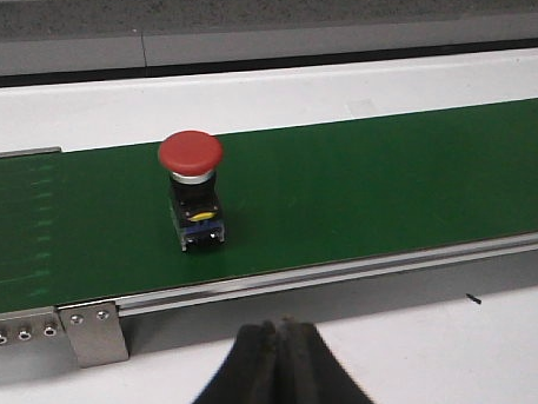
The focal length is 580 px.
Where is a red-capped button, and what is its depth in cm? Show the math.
Location: (190, 152)
Endpoints: (158, 153), (221, 153)
Span in pixels = 221 - 158 = 63 px
Actual span: about 3.8 cm
Distance = focal length * actual span / span in pixels = 580 * 3.8 / 63 = 35.0 cm
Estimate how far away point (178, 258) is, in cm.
38.2
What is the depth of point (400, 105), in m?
0.628
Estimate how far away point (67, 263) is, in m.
0.375
